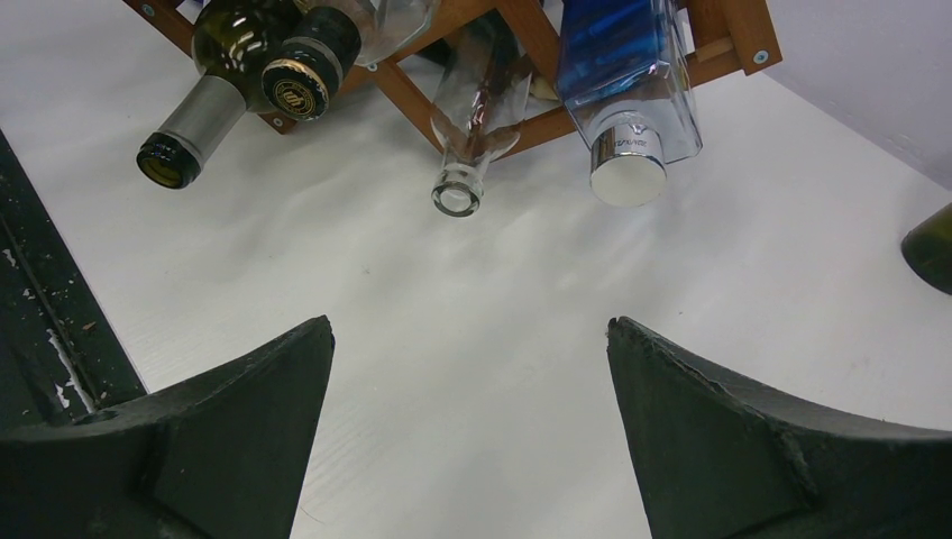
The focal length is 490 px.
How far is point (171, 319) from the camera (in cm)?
29.1
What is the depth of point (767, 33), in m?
0.272
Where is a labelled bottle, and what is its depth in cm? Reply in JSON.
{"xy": [481, 98], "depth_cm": 33.3}
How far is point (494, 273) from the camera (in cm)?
35.1
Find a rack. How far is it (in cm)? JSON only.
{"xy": [732, 25], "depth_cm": 26.9}
